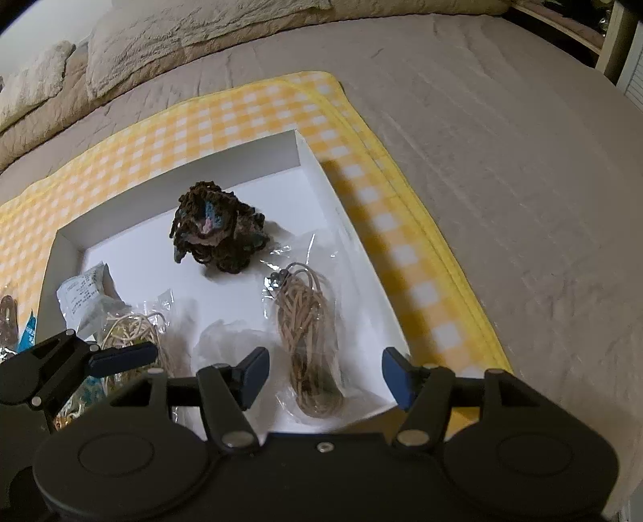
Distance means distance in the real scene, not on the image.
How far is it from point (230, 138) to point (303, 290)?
0.267 m

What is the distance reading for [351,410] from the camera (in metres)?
0.186

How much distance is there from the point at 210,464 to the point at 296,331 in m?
0.157

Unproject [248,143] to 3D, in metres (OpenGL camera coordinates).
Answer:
(-0.083, 0.140, -0.277)

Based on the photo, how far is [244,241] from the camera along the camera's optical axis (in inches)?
9.62

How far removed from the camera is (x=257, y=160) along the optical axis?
0.295 metres

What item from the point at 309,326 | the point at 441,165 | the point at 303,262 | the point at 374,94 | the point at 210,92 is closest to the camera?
the point at 309,326

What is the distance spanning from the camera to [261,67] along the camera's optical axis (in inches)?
18.65

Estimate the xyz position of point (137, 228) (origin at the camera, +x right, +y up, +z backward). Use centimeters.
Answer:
(-22.3, 5.9, -29.2)

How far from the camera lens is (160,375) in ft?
0.256

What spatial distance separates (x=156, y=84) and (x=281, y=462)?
0.798 metres

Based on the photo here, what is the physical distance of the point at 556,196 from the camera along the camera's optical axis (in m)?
0.276

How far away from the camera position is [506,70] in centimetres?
43.2

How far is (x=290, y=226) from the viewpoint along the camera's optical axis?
0.276 m

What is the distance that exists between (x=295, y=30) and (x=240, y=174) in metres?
0.621

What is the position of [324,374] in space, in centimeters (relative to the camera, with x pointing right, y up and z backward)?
(-0.3, -6.2, -18.9)

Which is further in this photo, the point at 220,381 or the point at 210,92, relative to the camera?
the point at 210,92

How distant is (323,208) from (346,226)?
0.063 meters

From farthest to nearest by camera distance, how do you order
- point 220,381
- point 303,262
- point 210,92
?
point 210,92 → point 303,262 → point 220,381

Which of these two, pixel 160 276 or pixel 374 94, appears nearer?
pixel 160 276

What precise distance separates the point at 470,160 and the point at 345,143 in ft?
0.506

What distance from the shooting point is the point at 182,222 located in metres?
0.225
